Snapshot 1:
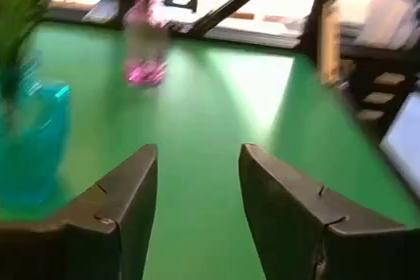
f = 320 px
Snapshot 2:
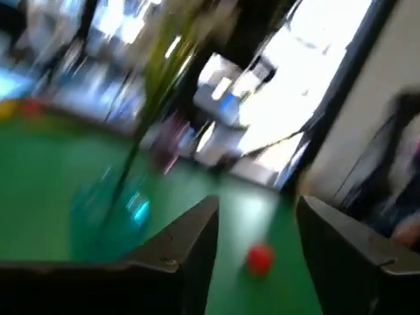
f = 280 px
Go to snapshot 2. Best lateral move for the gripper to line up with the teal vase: left.
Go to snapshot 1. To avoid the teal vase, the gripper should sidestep right.
